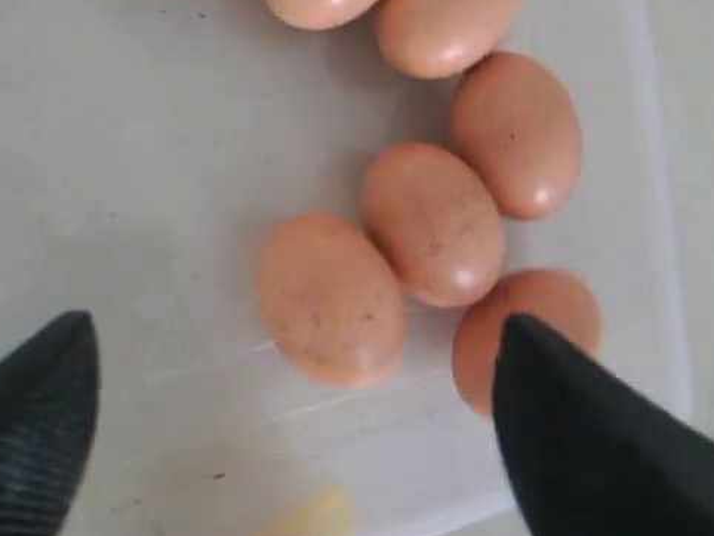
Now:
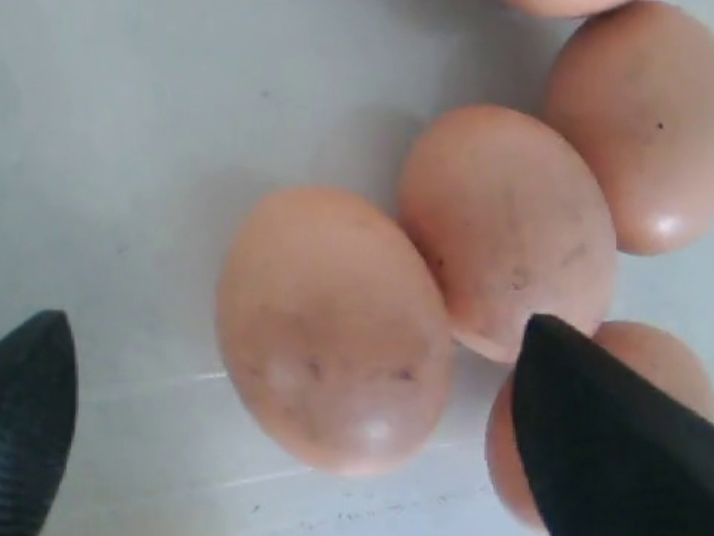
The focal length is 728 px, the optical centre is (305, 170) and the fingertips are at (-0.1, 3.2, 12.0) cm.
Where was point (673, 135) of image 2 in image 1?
[522, 141]
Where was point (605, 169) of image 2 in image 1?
[487, 170]
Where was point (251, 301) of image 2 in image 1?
[274, 289]
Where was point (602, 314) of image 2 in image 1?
[500, 266]
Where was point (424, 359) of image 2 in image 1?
[379, 305]
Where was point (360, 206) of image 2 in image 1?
[332, 223]
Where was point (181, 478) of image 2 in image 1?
[256, 414]
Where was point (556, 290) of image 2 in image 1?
[458, 254]
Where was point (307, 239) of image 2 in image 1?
[300, 247]
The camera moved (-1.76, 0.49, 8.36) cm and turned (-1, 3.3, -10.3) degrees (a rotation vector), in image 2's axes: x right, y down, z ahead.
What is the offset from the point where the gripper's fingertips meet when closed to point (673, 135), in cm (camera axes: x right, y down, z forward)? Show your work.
In image 1: (522, 141)
Lens distortion: small
Corrected for the turn = (522, 141) rotated by (1, -3.3, 10.3) degrees = (480, 164)
Disparity in x = 480 - 673 = -193 px
Pixels from centre = 480 - 305 = 175 px
Depth = (focal length · move right - pixels from centre · move ahead) / disparity = (728 · (-1.76) - 175 · 8.36) / (-193) = (-1281.28 - 1463) / (-193) = -2744.28 / (-193) = 14.2 cm
Right of the camera = (x - centre x) · depth / focal length = (673 - 305) · 14.2 / 728 = 7.2 cm
Down from the camera = (y - centre y) · depth / focal length = (135 - 170) · 14.2 / 728 = -0.7 cm
From the fingertips = (right, down, depth) - fingertips = (7.2, -0.7, 14.2) - (-0.1, 3.2, 12.0) = (7.3, -3.9, 2.2) cm
Between the fingers? no
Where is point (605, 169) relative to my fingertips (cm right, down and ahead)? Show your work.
In image 1: (487, 170)
Lens distortion: small
Corrected for the turn = (487, 170) rotated by (1, -3.3, 10.3) degrees = (441, 186)
Disparity in x = 441 - 605 = -164 px
Pixels from centre = 441 - 305 = 136 px
Depth = (focal length · move right - pixels from centre · move ahead) / disparity = (728 · (-1.76) - 136 · 8.36) / (-164) = (-1281.28 - 1136.96) / (-164) = -2418.24 / (-164) = 14.7 cm
Right of the camera = (x - centre x) · depth / focal length = (605 - 305) · 14.7 / 728 = 6.1 cm
Down from the camera = (y - centre y) · depth / focal length = (169 - 170) · 14.7 / 728 = 0.0 cm
From the fingertips = (right, down, depth) - fingertips = (6.1, 0.0, 14.7) - (-0.1, 3.2, 12.0) = (6.2, -3.2, 2.7) cm
Between the fingers? no
